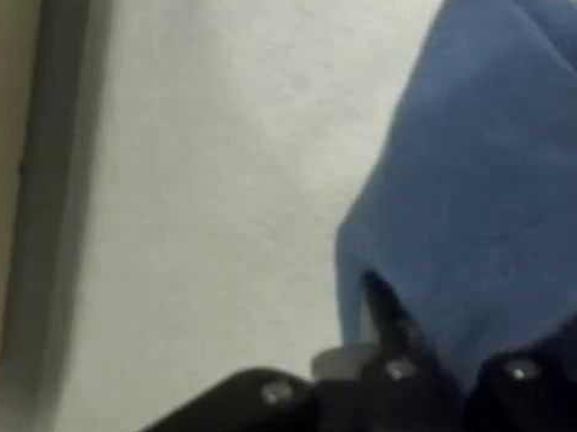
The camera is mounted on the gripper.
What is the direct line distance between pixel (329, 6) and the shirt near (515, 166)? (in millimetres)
around 126 millimetres

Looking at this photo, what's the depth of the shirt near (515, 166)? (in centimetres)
around 16.0 centimetres

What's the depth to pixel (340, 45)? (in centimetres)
around 26.9 centimetres

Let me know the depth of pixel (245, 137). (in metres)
around 0.293 metres

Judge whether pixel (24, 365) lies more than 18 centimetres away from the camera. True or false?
true

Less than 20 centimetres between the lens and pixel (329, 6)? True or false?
false

